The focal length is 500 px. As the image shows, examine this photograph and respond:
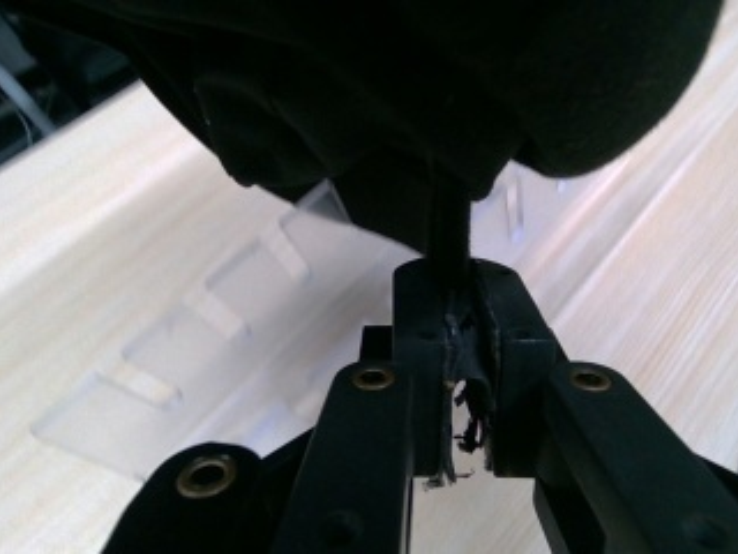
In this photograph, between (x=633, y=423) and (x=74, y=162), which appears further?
(x=74, y=162)

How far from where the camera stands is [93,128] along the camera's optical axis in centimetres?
42.0

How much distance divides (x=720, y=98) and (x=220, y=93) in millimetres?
330

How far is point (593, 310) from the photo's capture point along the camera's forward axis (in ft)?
0.757

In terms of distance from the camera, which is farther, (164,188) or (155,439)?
(164,188)

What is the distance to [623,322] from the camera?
0.734 feet

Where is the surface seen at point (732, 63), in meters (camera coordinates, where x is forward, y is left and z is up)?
(0.306, -0.237, 0.140)

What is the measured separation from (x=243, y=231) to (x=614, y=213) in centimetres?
21.5

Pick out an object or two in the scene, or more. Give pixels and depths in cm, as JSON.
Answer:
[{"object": "plastic stand", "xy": [211, 335], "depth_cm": 21.3}, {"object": "cap", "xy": [418, 79], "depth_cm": 6.3}]

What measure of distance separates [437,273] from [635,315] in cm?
16.4

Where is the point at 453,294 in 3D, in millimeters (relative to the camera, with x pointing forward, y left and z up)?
(103, -18, -4)

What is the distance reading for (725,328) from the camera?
0.690 feet

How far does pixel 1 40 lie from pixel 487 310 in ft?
5.635

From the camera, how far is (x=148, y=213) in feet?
1.124

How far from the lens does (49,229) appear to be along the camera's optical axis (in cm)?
35.5

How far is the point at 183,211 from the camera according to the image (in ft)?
1.102

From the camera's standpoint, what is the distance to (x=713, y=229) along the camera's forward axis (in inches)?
9.45

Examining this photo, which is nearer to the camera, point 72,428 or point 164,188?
point 72,428
